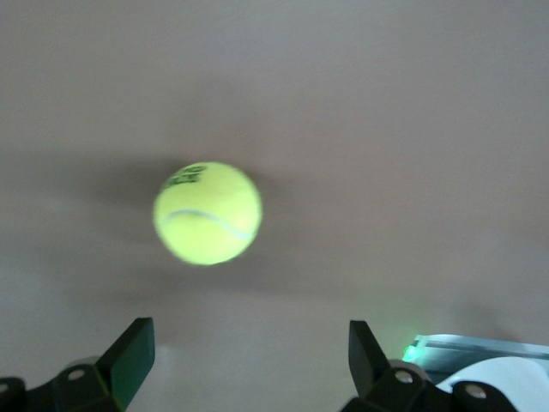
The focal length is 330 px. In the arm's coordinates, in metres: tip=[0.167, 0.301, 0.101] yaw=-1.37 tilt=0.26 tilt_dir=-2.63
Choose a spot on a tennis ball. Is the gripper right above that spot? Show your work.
Tennis ball: pixel (207, 215)
Where the gripper would land: (250, 232)
Offset right in the image ≈ -0.024 m
Offset up in the image ≈ 0.042 m
Image right, in the arm's axes = (cos(yaw), sin(yaw)) = (cos(-1.37), sin(-1.37)) = (0.199, -0.980)
Image up, in the arm's axes = (-sin(yaw), cos(yaw)) = (0.980, 0.199)
Move = offset right · image right + offset up · image up = -0.024 · (0.199, -0.980) + 0.042 · (0.980, 0.199) = (0.036, 0.032) m
New position = tip + move = (0.167, 0.301) + (0.036, 0.032) = (0.203, 0.333) m
Distance to move = √(0.036² + 0.032²) = 0.048 m
Lined up (within 0.02 m)? 0.048 ≥ 0.02, so no
